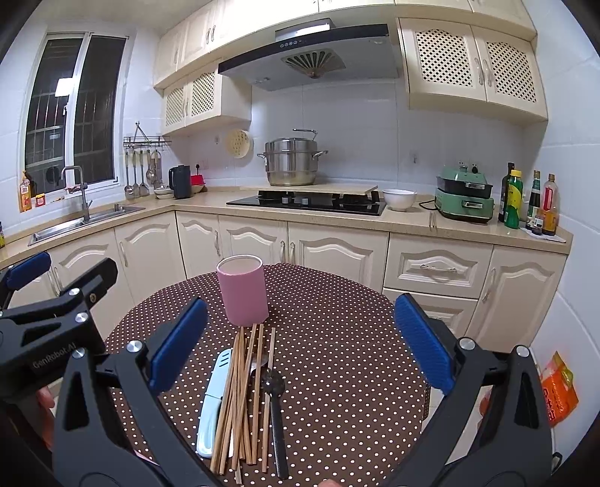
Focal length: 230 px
Q1. What's the depth of the pale blue knife at (214, 405) in this frame?
A1. Roughly 0.213 m

Q2. Which one is farther, camera-wise: the silver spoon at (254, 369) or the spot at pixel (171, 159)?
A2. The spot at pixel (171, 159)

Q3. How far apart, point to point, are the silver spoon at (254, 369) and the steel steamer pot at (291, 161)?
A3. Roughly 0.994 m

Q4. What's the distance to the black hob at (308, 200) from the camera position?
A4. Roughly 1.003 m

Q5. Which is farther out, the dotted tablecloth at (338, 318) or the green cooker at (465, 199)?
A5. The green cooker

Q6. depth check: the white bowl at (399, 199) vs the pink cup at (243, 290), which is farther
A6. The white bowl

Q7. Tell me the distance from the camera to the black spoon at (273, 382).
A7. Roughly 0.257 m

